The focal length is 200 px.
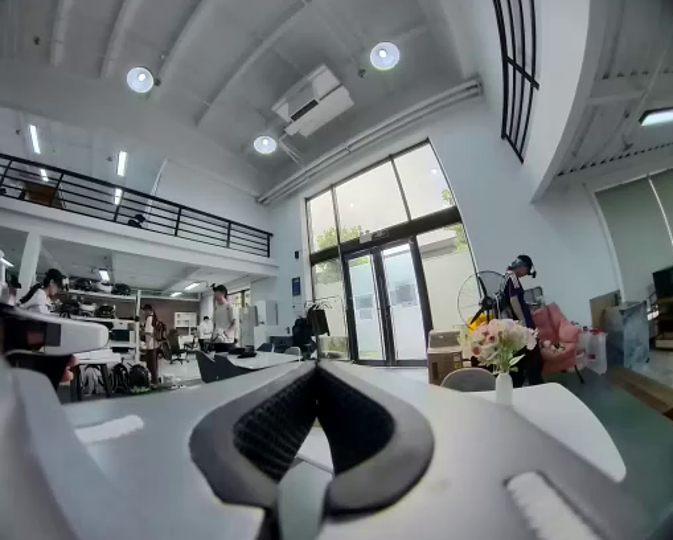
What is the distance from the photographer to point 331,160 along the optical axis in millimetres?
4396

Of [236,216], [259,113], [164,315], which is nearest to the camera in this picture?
[259,113]

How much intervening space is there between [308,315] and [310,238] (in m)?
2.043

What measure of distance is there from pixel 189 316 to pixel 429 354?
321.63 inches

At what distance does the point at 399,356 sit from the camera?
362.6cm

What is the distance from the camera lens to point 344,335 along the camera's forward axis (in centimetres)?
431.0

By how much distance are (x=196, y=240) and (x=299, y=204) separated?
110.26 inches

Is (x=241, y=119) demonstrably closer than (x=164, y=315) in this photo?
Yes

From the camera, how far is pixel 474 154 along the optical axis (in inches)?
118.18

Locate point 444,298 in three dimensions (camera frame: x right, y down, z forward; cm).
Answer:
(192.8, 51.0, 336.0)

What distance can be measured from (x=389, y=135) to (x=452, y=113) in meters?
1.462

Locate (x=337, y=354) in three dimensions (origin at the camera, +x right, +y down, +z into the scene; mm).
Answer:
(50, 1902, 4360)

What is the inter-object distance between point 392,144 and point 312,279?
3.648 m

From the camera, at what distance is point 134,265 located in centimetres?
352.8

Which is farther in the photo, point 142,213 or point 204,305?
point 204,305

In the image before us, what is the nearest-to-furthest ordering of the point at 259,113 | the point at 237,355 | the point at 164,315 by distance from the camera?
the point at 237,355, the point at 259,113, the point at 164,315

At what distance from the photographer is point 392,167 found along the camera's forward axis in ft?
13.736

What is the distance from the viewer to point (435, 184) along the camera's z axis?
11.876 ft

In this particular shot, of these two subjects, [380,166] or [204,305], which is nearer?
[380,166]

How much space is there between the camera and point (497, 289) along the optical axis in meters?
2.158

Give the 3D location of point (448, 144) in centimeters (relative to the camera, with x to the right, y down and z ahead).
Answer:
(224.7, -239.9, 327.9)

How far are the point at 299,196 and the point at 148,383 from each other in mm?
5316

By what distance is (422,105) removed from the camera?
313.0 cm
